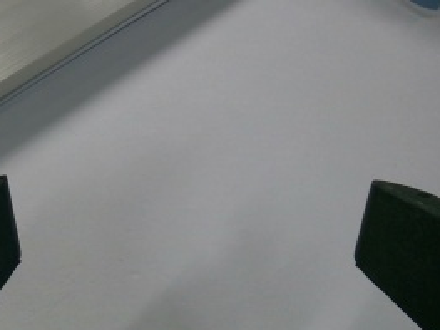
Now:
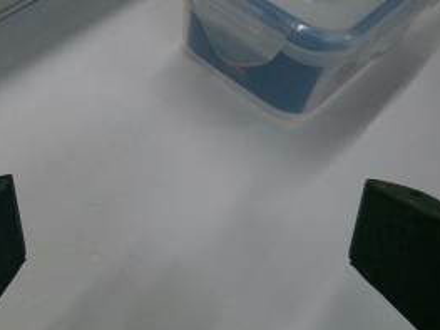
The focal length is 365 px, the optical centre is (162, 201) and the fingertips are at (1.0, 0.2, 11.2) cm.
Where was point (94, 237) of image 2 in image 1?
[132, 258]
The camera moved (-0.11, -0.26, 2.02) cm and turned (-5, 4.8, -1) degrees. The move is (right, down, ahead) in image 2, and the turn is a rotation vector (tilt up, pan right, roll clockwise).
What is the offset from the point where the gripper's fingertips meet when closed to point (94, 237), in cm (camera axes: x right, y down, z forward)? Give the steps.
Same point in image 1: (132, 258)
Lens distortion: small, but the shift is too small to rely on once the turn is undone
Estimated depth ~ 14.6 cm
Right of the camera = (x - centre x) * depth / focal length = (94 - 162) * 14.6 / 365 = -2.7 cm
Down from the camera = (y - centre y) * depth / focal length = (237 - 201) * 14.6 / 365 = 1.4 cm
From the fingertips = (right, down, depth) - fingertips = (-2.7, 1.4, 14.6) - (1.0, 0.2, 11.2) = (-3.7, 1.2, 3.4) cm
Between the fingers? no
